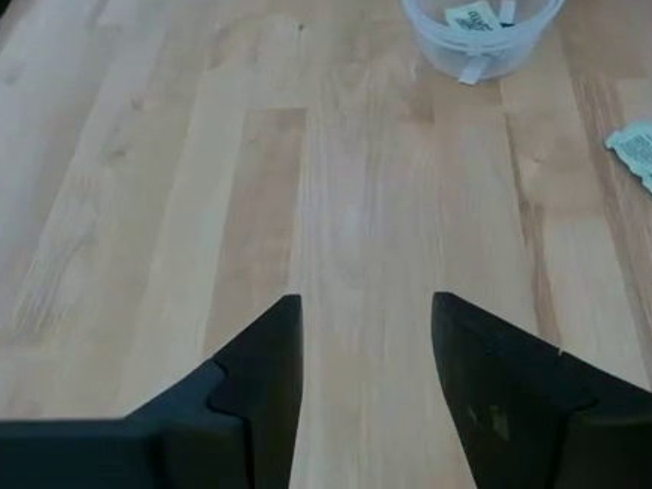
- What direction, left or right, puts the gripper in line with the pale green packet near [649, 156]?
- right
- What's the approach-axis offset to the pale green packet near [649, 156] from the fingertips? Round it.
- 19 centimetres
